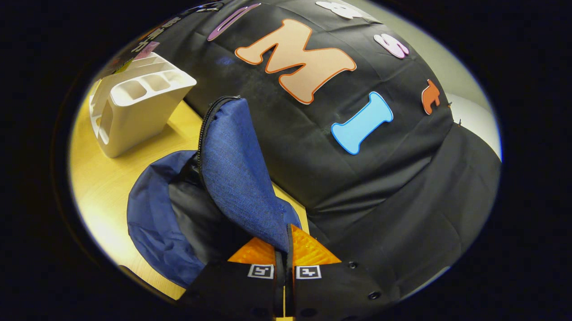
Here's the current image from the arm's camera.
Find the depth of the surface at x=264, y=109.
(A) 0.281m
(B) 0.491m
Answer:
(B)
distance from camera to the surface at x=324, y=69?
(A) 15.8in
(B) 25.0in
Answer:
(A)
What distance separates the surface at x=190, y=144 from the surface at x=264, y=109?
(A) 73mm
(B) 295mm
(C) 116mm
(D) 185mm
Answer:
(B)
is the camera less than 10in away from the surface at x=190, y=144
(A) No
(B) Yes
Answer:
(A)
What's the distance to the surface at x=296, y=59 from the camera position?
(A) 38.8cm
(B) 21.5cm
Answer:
(A)
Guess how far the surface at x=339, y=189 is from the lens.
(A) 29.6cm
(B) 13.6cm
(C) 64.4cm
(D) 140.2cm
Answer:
(C)
